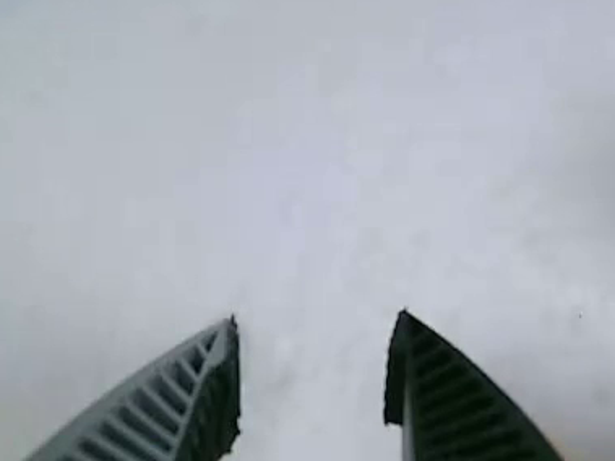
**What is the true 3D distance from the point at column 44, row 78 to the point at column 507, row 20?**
0.241 m

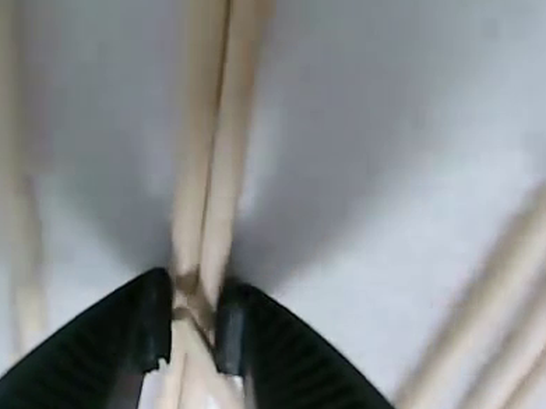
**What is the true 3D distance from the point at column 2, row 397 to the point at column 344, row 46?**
0.077 m

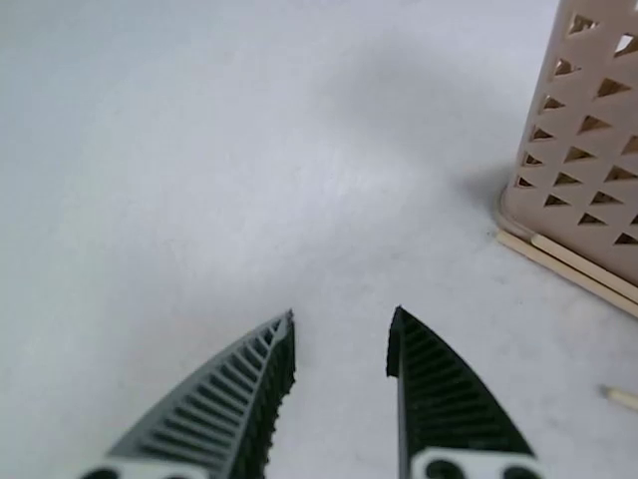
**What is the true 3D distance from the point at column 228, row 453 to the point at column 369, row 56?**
0.275 m

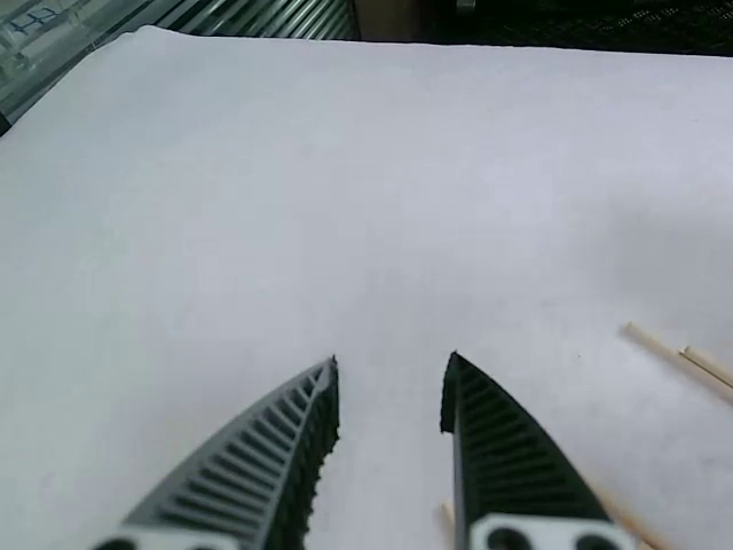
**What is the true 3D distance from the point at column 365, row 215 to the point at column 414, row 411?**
0.141 m

